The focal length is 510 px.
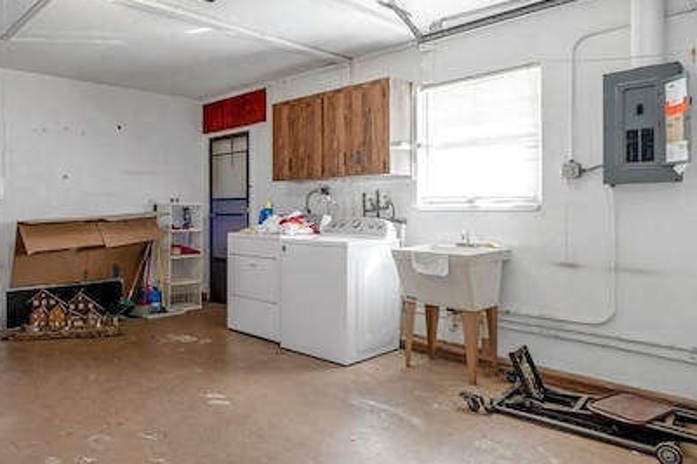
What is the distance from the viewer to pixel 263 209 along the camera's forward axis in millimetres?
5603

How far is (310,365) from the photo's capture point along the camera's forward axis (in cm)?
398

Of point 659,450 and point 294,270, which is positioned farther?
point 294,270

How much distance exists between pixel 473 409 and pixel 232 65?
3763mm

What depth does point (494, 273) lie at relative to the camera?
3.90m

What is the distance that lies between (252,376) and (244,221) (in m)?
2.80

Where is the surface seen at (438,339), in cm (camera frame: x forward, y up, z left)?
(446, -89, -71)

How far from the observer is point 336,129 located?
475cm

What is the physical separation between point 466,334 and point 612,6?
7.71ft

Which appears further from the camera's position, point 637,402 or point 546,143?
point 546,143

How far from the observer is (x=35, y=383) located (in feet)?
10.7

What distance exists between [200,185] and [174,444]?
452 centimetres

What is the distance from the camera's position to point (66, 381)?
3318 mm

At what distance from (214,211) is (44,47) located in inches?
114

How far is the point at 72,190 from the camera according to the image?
5.30 metres

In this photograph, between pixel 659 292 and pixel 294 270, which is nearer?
pixel 659 292

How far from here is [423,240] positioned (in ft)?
14.9

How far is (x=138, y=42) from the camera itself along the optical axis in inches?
163

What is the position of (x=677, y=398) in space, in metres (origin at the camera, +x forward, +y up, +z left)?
(3.45, -0.99, -1.92)

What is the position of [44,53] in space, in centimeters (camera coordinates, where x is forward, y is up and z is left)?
(428, 165, 280)

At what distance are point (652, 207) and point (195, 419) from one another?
3.04 m

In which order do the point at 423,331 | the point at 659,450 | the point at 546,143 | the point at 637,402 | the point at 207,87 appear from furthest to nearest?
the point at 207,87 → the point at 423,331 → the point at 546,143 → the point at 637,402 → the point at 659,450

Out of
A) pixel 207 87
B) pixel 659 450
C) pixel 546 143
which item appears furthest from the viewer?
pixel 207 87
